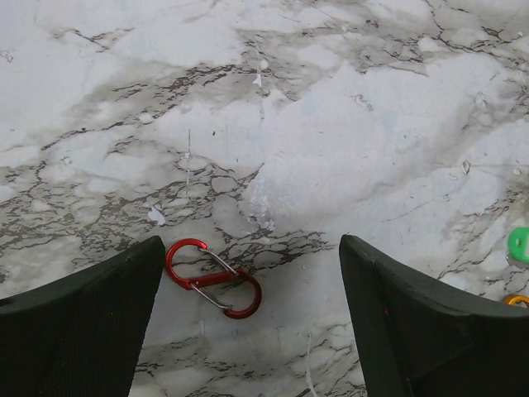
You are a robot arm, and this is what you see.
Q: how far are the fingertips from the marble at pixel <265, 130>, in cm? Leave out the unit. 6.0
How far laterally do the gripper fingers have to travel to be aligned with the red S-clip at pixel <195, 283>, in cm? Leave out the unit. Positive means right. -2.7
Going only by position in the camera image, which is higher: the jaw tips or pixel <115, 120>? pixel <115, 120>
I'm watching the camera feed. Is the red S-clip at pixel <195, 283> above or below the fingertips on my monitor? below
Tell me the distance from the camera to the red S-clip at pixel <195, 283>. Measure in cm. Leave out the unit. 15.5
